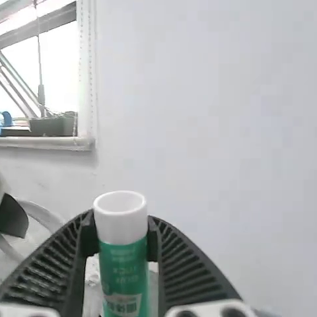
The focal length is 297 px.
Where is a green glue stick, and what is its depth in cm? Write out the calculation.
Position in the image: (119, 251)
Edges: (99, 254), (146, 253)
Span in pixels = sqrt((146 - 99)**2 + (254 - 253)**2) = 47 px
True span ~ 1.9 cm
Depth = focal length * true span / span in pixels = 297 * 1.9 / 47 = 12.0 cm
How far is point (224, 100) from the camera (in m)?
0.55
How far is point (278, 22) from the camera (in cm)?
49.2
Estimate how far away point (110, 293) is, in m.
0.12
